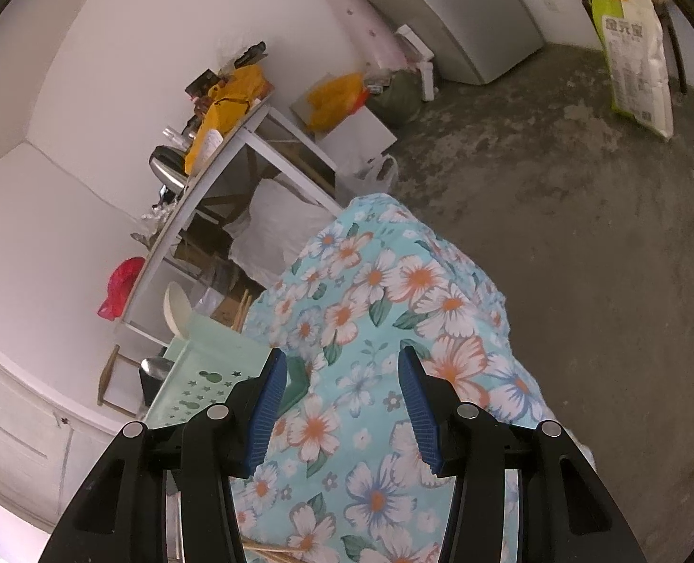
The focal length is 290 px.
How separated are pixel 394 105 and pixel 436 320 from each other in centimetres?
159.8

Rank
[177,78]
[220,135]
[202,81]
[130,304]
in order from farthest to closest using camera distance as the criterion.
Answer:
[177,78], [202,81], [130,304], [220,135]

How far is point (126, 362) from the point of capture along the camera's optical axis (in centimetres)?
138.3

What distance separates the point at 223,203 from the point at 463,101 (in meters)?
1.619

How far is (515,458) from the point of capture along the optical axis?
6.1 centimetres

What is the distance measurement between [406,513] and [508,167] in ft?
3.528

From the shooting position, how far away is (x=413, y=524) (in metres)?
0.146

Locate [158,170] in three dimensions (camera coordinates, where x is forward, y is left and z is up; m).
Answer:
(0.839, 0.680, 0.408)

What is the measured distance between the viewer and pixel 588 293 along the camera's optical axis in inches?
20.30

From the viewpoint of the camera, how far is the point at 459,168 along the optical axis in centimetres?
106.5

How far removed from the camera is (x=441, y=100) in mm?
1459

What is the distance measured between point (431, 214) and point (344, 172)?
49.4 cm

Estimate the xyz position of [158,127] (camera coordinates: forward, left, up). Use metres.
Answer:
(1.557, 1.351, 1.120)

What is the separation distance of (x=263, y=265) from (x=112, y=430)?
57.11 inches

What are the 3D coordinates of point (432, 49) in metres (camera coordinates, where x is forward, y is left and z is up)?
(1.262, -0.509, 1.377)

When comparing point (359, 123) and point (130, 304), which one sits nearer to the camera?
point (130, 304)

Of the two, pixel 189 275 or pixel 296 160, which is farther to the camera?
pixel 189 275

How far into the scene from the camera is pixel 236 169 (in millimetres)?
1680

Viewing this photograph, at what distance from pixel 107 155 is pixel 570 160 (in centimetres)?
285.6

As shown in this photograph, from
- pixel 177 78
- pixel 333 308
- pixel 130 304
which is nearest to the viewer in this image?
pixel 333 308

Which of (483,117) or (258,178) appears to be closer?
(483,117)

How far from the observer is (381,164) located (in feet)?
3.311

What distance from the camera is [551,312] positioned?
0.569 meters
